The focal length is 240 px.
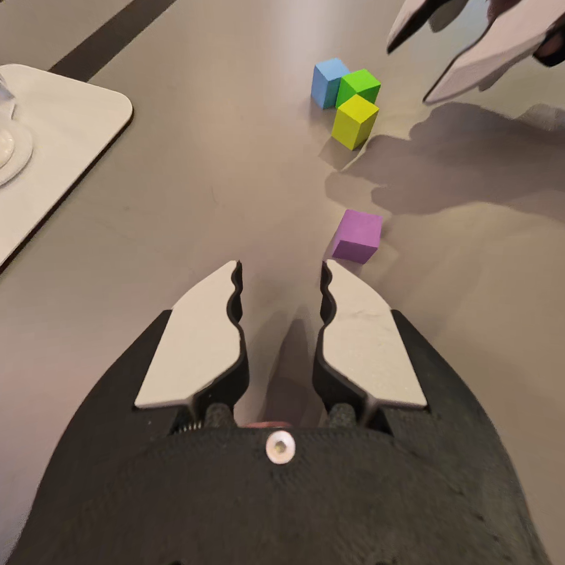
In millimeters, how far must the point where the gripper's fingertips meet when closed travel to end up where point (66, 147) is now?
220

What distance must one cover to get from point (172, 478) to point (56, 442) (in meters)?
0.149

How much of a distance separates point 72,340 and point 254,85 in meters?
0.274

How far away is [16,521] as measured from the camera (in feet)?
0.398

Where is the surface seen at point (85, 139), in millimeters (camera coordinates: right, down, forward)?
(-171, -124, 206)

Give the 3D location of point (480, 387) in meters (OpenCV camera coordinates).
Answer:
(0.123, 0.065, 0.147)

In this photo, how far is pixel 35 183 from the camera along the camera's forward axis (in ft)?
0.621

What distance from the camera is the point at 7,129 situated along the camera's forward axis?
0.203 meters

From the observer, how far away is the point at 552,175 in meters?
0.206

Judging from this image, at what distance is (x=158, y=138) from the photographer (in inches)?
8.42

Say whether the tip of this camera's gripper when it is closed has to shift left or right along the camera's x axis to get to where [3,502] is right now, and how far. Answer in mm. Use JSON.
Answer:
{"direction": "left", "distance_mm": 145}

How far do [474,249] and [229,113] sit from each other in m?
0.243

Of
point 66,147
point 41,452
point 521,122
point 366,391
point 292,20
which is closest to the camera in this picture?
point 366,391

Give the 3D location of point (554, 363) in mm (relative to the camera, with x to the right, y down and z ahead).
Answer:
(175, 52, 153)

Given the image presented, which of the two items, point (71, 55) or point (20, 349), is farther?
point (71, 55)

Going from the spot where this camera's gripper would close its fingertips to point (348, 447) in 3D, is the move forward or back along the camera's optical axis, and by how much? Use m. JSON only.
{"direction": "back", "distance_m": 0.094}

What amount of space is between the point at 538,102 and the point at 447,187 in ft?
0.525

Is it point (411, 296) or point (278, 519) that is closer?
point (278, 519)

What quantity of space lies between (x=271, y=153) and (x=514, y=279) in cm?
21.5

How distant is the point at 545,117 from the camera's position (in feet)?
0.758

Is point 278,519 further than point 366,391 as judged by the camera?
No

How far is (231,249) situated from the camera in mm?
177

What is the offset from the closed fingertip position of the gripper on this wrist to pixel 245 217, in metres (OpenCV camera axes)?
(-0.029, -0.041, 0.044)

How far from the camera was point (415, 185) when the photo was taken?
0.201 meters

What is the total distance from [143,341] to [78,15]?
432mm

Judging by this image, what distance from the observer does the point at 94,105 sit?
0.725 ft

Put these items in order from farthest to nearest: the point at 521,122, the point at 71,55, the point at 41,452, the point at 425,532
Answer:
the point at 71,55
the point at 521,122
the point at 41,452
the point at 425,532
